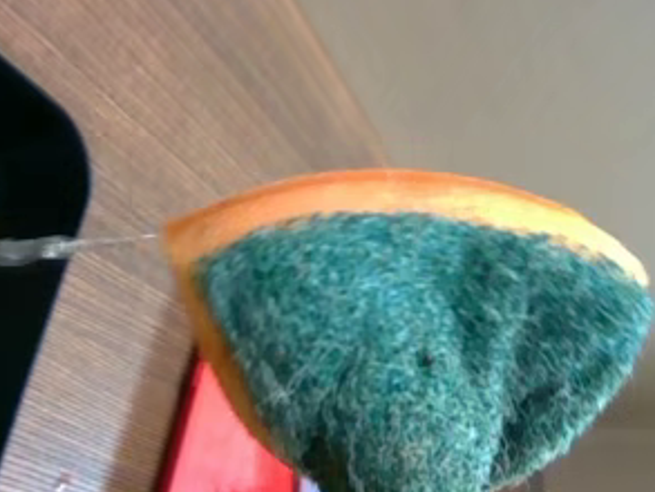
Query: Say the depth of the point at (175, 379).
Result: 14.0 inches
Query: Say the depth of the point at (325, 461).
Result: 3.1 inches
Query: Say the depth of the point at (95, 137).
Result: 12.7 inches
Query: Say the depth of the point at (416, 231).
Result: 3.2 inches
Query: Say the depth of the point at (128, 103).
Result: 13.5 inches
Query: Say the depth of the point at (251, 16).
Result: 17.6 inches
